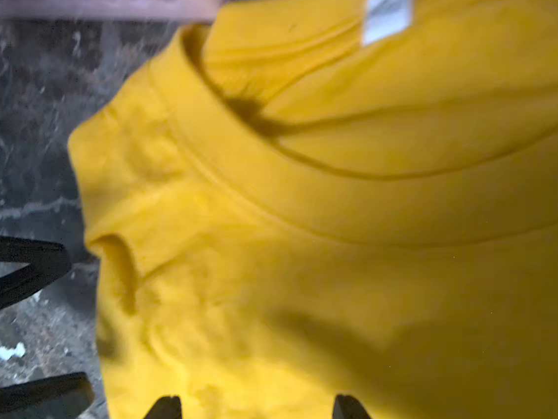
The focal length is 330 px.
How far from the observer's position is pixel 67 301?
0.176 meters

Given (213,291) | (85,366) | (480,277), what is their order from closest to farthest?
(480,277)
(213,291)
(85,366)

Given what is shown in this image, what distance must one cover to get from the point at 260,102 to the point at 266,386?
9.9 cm

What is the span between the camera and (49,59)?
0.173 meters

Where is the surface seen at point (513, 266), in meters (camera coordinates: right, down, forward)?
(0.069, 0.016, 0.105)

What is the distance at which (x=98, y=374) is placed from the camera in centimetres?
16.9

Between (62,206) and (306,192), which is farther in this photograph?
(62,206)

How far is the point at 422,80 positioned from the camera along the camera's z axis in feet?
0.369

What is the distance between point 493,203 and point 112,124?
15.1cm

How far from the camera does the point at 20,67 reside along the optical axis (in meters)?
0.181

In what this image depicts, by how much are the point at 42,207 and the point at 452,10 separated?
0.688ft

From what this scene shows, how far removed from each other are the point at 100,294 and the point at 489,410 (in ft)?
0.488

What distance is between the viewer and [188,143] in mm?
131

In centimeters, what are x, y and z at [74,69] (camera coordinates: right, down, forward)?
(-10.7, -6.8, 16.7)

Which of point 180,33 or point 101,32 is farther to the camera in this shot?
point 101,32

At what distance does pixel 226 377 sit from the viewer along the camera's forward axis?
12.4 centimetres

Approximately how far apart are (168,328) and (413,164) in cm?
10.7

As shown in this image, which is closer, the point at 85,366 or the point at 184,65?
the point at 184,65

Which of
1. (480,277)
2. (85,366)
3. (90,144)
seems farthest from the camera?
(85,366)

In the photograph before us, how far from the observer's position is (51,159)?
0.574 ft

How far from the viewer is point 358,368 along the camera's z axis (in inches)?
4.42

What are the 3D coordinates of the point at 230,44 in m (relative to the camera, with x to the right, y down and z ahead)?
(-0.019, -0.058, 0.125)

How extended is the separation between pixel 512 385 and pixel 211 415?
10.3cm
